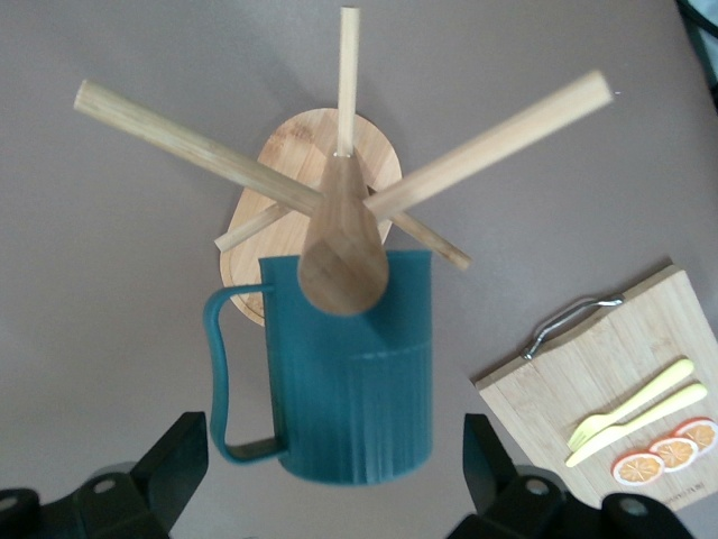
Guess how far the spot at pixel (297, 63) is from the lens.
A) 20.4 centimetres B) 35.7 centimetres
B
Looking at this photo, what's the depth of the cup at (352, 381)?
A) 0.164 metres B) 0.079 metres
A
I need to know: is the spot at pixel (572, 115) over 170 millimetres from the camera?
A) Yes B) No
B
